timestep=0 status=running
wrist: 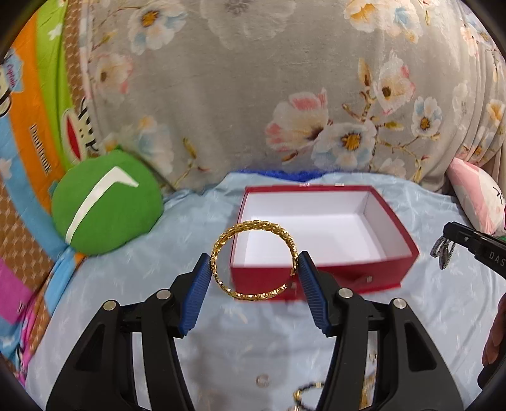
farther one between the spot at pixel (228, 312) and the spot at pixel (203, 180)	The spot at pixel (203, 180)
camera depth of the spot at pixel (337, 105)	43.3 centimetres
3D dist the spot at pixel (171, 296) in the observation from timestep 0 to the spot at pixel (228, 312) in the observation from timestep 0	25.8 centimetres
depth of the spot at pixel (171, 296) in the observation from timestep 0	7.0 centimetres
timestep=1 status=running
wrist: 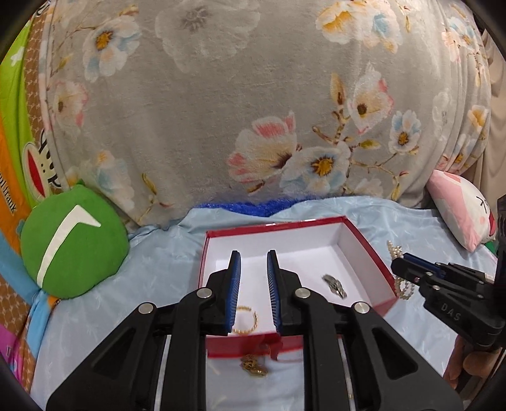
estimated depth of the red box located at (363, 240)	35.4 centimetres
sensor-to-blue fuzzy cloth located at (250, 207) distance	55.3 centimetres
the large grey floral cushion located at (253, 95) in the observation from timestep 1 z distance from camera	36.8 centimetres
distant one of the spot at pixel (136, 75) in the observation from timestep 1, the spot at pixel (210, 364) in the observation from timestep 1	The spot at pixel (136, 75) in the observation from timestep 1
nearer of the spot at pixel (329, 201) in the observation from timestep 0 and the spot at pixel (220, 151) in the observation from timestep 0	The spot at pixel (329, 201) in the observation from timestep 0
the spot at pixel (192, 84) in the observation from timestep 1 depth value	33.3 centimetres
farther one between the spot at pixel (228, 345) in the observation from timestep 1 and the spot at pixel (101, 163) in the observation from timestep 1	The spot at pixel (101, 163) in the observation from timestep 1
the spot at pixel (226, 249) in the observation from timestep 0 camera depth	41.9 centimetres
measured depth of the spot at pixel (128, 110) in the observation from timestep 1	33.2 centimetres
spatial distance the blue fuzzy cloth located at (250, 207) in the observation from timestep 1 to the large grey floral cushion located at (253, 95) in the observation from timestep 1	30.3 centimetres
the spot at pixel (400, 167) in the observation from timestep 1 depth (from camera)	52.3 centimetres
